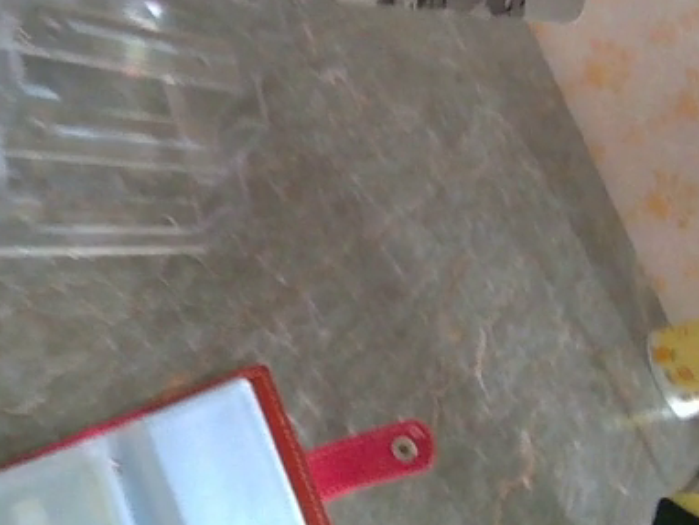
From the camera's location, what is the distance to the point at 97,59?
0.902ft

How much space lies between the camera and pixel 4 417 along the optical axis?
21.4cm

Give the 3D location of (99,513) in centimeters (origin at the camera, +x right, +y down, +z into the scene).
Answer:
(-7.6, 7.6, 21.2)

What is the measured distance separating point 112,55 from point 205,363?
0.136m

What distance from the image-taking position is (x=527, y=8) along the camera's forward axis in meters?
0.154

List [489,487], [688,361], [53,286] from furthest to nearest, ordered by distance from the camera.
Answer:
[688,361] > [489,487] > [53,286]

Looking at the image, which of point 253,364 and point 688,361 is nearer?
point 253,364

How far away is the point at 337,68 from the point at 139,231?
0.648ft

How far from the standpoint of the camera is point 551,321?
50.6 centimetres

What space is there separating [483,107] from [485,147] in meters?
0.044

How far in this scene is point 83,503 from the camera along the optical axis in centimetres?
20.9

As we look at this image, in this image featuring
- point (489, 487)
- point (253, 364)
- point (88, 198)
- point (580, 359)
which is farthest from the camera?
point (580, 359)

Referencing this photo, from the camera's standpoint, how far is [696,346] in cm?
58.4

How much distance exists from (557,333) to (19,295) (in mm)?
374

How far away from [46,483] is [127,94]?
0.167 m

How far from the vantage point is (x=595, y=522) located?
44.7 cm

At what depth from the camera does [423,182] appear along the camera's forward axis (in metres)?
0.452

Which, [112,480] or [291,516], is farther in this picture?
[291,516]

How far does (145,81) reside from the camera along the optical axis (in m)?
0.310

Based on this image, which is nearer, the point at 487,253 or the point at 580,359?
the point at 487,253

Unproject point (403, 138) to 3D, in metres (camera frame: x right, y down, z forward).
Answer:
(0.033, -0.078, 0.455)

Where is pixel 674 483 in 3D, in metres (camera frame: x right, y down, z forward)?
(0.241, 0.165, 0.552)

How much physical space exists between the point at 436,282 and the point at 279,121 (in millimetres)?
130
